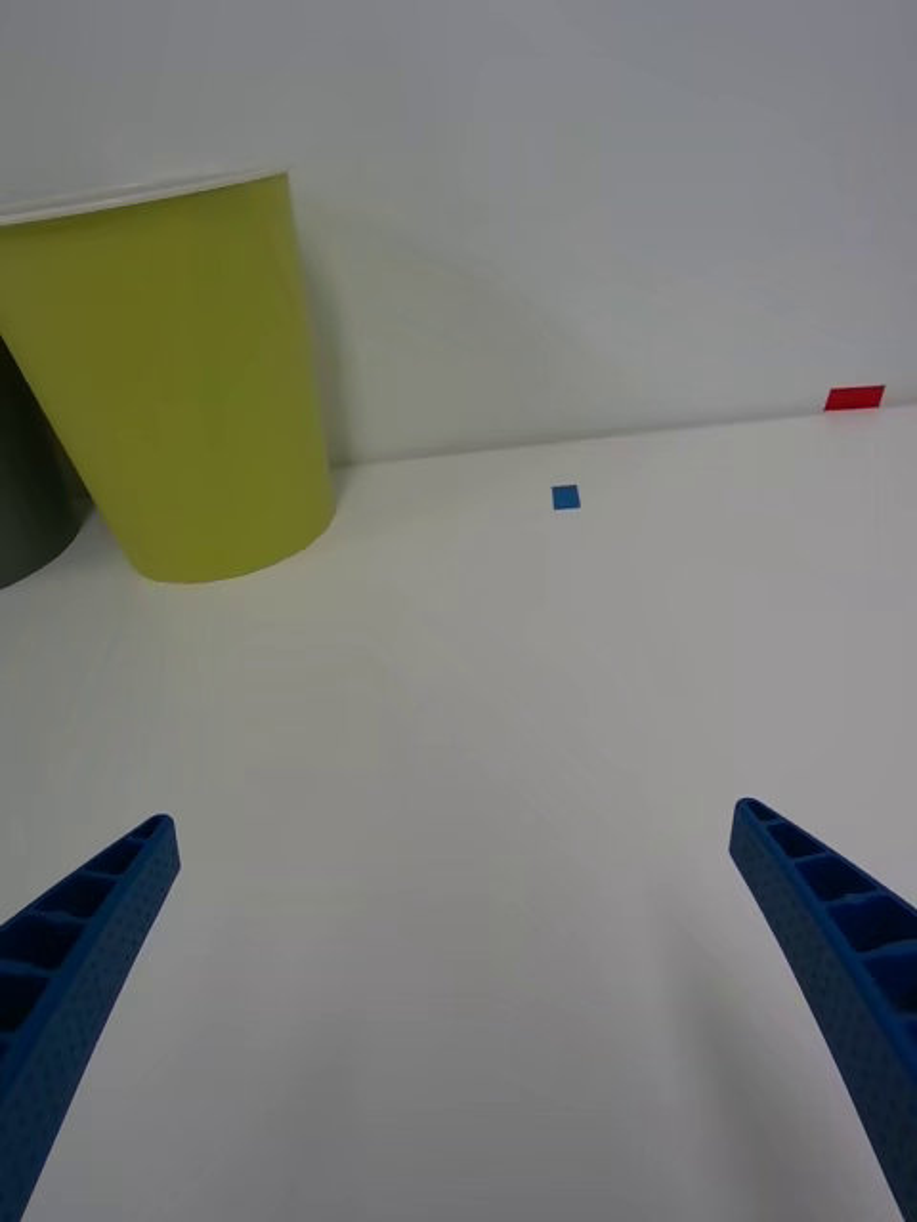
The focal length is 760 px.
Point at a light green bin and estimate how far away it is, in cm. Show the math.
Pixel: (180, 384)
Edges: (134, 203), (200, 581)
Size in the image = √((200 - 134)² + (581 - 203)²) = 384 px
Real size ≈ 22.9 cm
Distance = focal length · real size / size in the image = 760 · 22.9 / 384 = 45.3 cm
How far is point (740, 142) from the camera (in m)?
0.511
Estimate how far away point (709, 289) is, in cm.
56.7
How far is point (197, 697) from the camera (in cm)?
40.4
